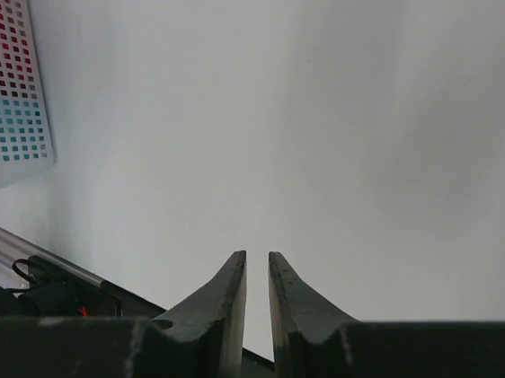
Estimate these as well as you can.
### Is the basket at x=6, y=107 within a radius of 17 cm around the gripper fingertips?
nope

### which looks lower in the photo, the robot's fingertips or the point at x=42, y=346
the point at x=42, y=346

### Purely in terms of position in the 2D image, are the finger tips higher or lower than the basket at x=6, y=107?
lower

